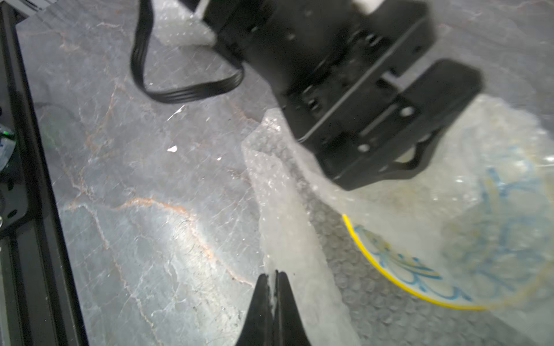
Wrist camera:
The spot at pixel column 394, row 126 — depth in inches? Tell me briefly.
Maybe 3.5 inches.
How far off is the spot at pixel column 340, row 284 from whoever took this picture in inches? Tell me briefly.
It's about 6.2 inches away.
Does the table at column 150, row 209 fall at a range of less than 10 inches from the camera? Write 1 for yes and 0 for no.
1
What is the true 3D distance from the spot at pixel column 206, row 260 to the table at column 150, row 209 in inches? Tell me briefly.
~3.1 inches
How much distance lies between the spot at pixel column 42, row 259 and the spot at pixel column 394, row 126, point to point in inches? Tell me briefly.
That's roughly 12.7 inches.
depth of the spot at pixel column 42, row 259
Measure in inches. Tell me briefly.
Maybe 7.7 inches.
